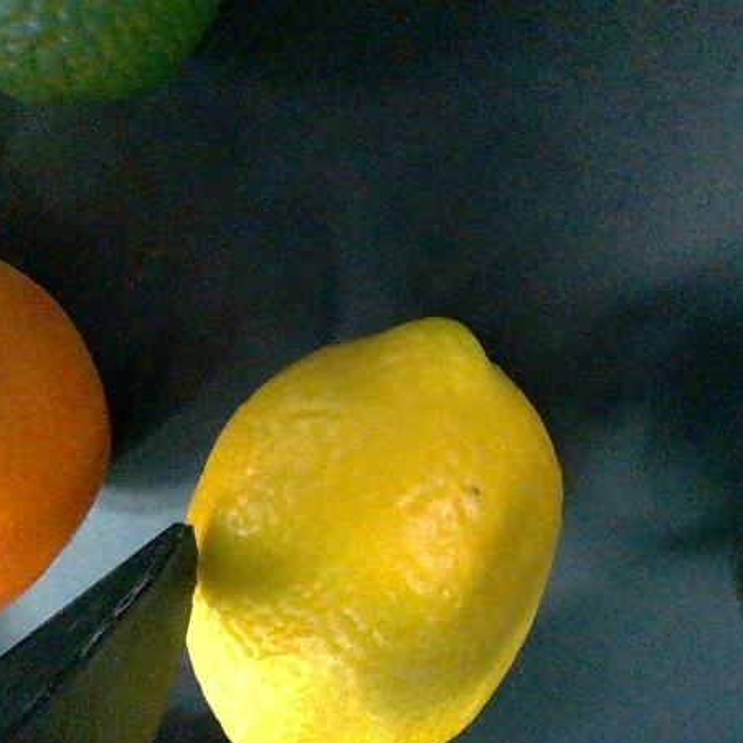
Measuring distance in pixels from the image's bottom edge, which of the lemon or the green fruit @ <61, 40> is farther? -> the green fruit
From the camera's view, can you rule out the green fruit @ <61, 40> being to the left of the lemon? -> no
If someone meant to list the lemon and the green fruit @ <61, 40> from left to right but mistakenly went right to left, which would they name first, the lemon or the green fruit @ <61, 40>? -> the lemon
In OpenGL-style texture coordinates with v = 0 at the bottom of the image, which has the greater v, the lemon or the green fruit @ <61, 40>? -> the green fruit
